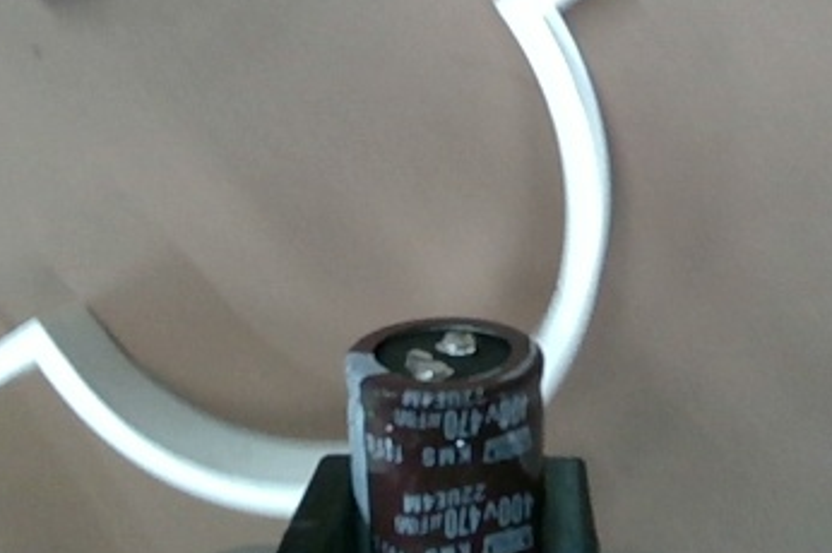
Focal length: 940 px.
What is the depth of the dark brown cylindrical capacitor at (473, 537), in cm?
13.7
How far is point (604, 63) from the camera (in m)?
0.229
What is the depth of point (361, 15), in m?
0.236
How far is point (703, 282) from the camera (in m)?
0.236
